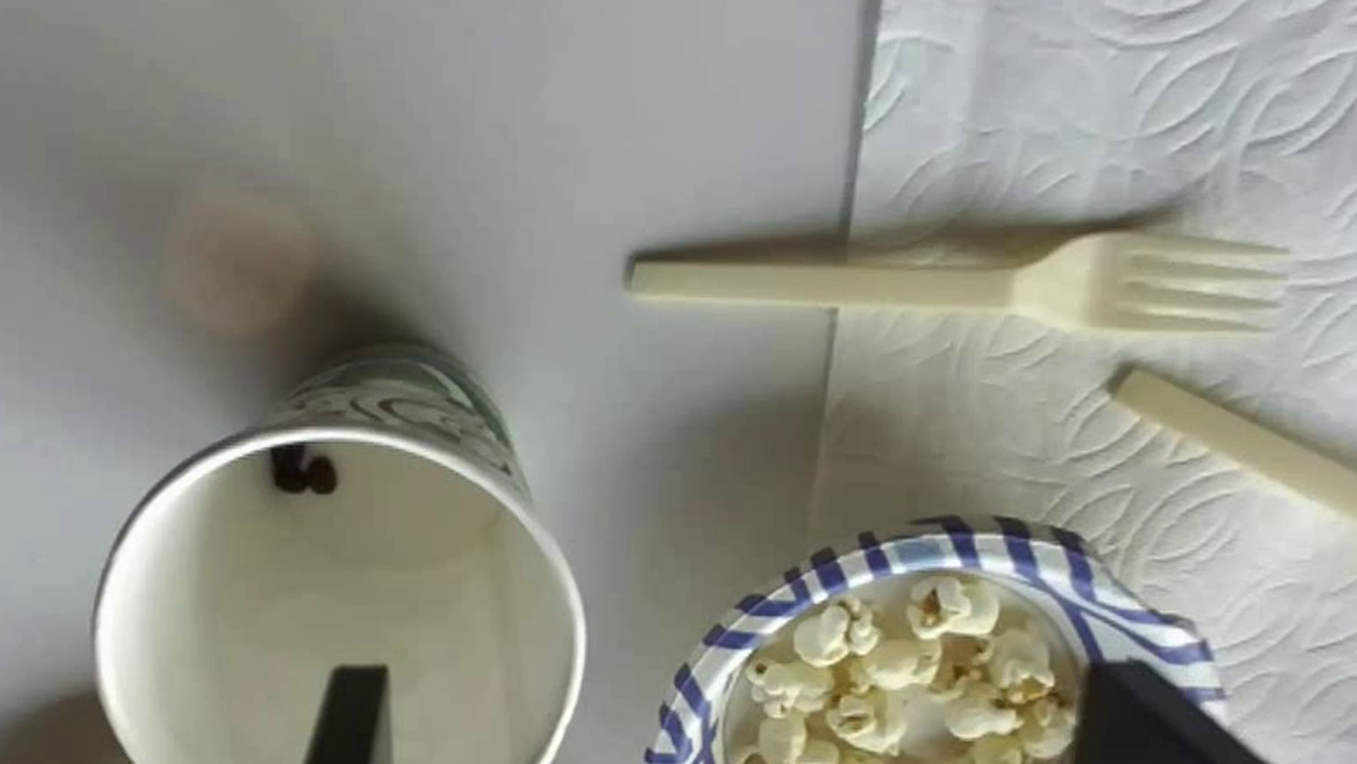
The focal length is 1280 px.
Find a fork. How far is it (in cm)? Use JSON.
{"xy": [945, 282], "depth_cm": 29.7}
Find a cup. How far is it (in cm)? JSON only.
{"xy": [354, 603], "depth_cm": 32.3}
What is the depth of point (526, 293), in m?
0.311
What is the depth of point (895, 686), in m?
0.336
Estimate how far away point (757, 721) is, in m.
0.351
